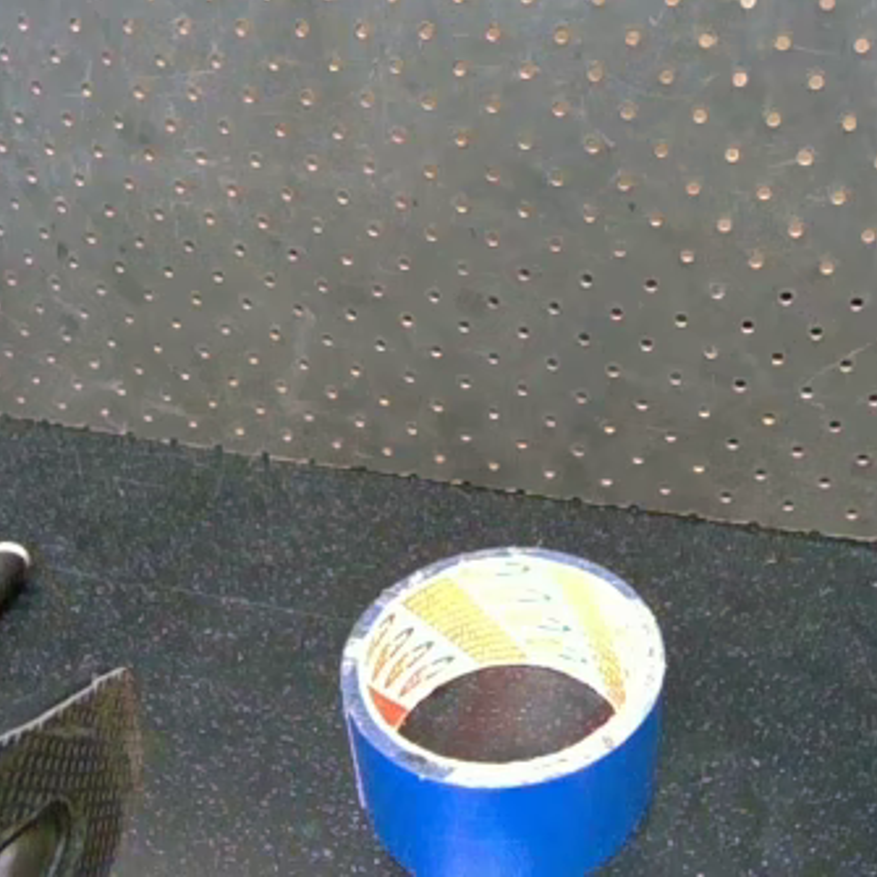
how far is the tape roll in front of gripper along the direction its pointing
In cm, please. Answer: Still 14.9 centimetres.
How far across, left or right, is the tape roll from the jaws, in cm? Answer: Just about 1.5 centimetres left.
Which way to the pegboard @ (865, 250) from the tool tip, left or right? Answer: I'd say right.
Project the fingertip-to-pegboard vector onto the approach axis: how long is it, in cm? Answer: Still 23.0 centimetres.
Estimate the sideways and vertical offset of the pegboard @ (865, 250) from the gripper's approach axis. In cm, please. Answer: Go 11.4 centimetres right and 2.1 centimetres down.
